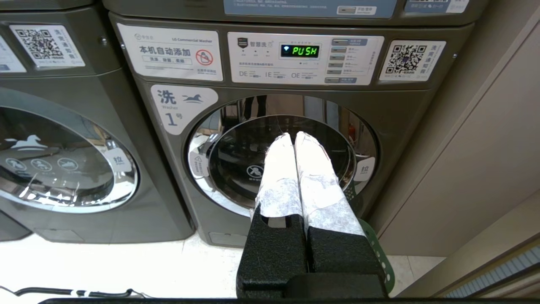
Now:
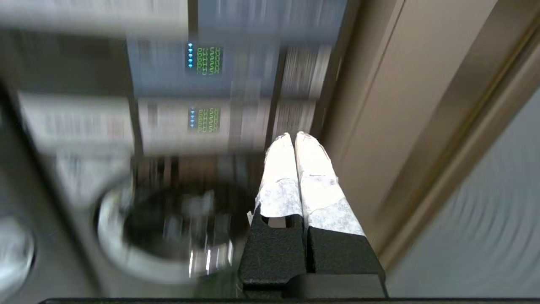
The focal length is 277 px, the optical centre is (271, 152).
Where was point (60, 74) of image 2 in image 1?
out of view
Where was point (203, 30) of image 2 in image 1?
out of view
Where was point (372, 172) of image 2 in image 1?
[522, 114]
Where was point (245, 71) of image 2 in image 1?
out of view
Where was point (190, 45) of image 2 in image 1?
out of view
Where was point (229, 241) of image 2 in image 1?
hidden
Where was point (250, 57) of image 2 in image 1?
out of view
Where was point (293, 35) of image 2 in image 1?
out of view
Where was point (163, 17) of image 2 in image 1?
out of view
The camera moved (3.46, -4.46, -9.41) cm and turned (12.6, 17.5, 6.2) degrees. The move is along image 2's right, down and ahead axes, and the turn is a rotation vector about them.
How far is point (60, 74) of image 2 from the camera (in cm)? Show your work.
Match in image 1: out of view, so can't triangulate
Estimated depth ≈ 46.8 cm
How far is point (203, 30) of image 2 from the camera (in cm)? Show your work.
Match in image 1: out of view, so can't triangulate
Estimated depth ≈ 48.5 cm
